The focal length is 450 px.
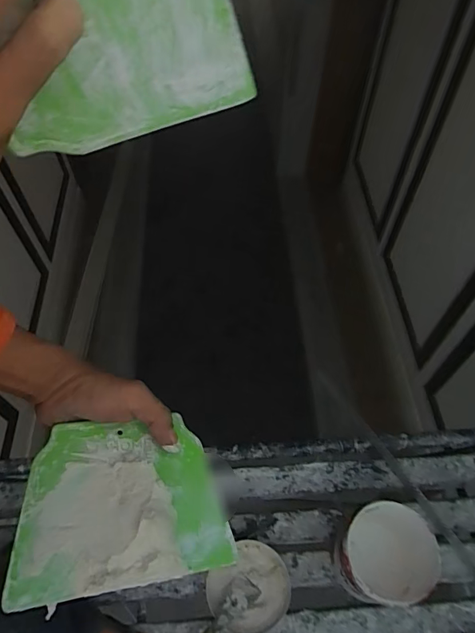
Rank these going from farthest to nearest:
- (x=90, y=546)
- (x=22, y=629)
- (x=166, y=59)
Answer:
(x=22, y=629), (x=90, y=546), (x=166, y=59)

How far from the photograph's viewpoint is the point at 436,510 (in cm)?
106.5

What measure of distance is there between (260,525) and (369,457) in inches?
12.41

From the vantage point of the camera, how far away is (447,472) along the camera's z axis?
1.107 meters

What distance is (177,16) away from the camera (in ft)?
0.684

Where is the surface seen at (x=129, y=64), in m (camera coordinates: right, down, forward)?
(-0.052, -0.122, 0.218)

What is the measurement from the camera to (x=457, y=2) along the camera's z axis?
2.070 metres

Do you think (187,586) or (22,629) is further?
(187,586)

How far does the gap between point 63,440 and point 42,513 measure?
57 mm

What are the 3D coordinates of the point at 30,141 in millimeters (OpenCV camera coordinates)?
(-104, -88, 227)

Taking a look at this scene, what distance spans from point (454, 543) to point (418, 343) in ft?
6.173

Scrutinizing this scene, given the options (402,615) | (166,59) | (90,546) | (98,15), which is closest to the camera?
(98,15)

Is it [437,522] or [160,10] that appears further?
[437,522]

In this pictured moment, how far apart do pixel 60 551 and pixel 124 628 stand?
2.434 ft

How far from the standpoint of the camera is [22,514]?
13.59 inches

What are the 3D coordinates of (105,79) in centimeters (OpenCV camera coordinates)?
(-6.4, -11.5, 21.8)

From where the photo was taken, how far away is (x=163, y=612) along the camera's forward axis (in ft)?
3.132

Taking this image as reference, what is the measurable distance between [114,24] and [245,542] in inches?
39.88

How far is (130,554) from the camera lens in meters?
0.342

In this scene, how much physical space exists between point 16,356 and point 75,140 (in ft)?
0.630

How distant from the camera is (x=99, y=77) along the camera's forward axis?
0.712 ft

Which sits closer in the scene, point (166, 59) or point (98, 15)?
point (98, 15)

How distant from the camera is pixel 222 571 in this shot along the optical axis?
97.6 cm
